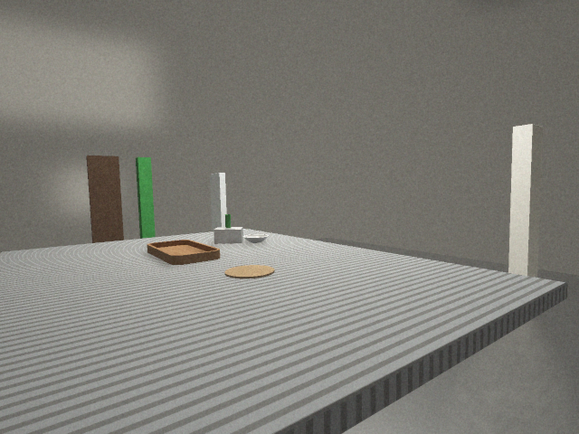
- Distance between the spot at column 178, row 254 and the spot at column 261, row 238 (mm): 275
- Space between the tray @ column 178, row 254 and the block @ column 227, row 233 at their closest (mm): 81
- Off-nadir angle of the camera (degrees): 85
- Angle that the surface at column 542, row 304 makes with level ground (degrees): 90
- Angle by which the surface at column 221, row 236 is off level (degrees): 90
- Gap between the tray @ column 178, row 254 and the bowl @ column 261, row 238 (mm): 155
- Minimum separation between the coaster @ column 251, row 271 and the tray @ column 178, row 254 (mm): 118
